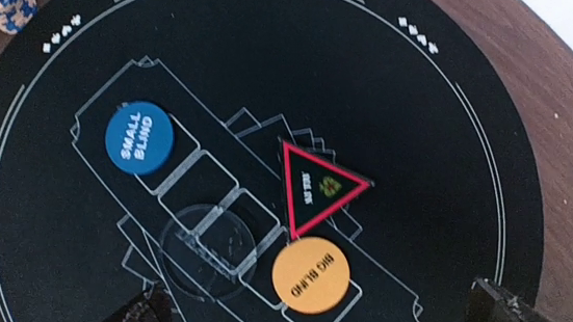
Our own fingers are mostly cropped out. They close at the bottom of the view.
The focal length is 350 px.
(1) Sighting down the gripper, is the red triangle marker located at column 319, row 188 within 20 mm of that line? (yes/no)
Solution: no
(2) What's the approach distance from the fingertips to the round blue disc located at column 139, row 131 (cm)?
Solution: about 12.9 cm
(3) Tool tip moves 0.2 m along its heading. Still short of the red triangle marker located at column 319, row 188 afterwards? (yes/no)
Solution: no
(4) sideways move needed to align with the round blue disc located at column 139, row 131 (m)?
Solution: left 0.119 m
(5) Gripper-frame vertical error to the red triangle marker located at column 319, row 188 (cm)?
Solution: down 3.8 cm
